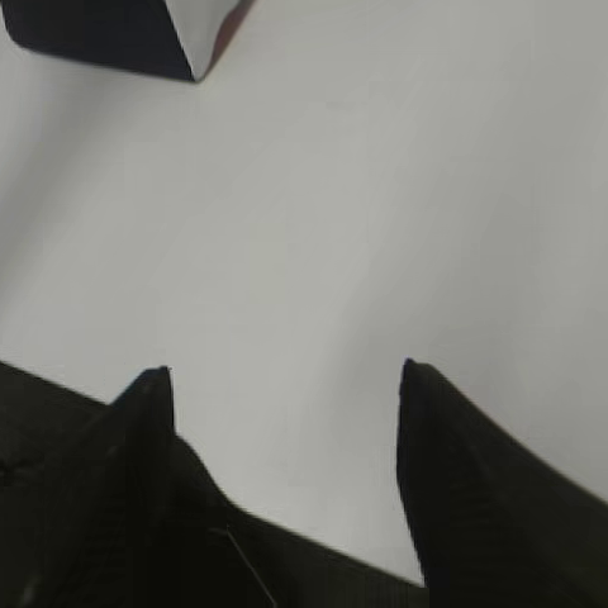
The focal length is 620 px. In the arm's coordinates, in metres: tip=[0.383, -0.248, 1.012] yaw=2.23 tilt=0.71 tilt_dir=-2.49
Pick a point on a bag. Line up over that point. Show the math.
Bag: at (110, 33)
Where the gripper would land: (275, 444)
Gap right in the image ≈ -0.101 m
Gap up in the image ≈ 0.249 m
Image right, in the arm's axes = (cos(yaw), sin(yaw)) = (cos(2.23), sin(2.23)) = (-0.612, 0.790)
Image up, in the arm's axes = (-sin(yaw), cos(yaw)) = (-0.790, -0.612)
Move = gap right × image right + gap up × image up = -0.101 × (-0.612, 0.790) + 0.249 × (-0.790, -0.612) = (-0.135, -0.232) m
Goal = tip + move = (0.383, -0.248) + (-0.135, -0.232) = (0.248, -0.480) m
Length of the move = √((-0.135)² + (-0.232)²) = 0.268 m
Lined up before moving (within 0.02 m)? 0.268 ≥ 0.02, so no
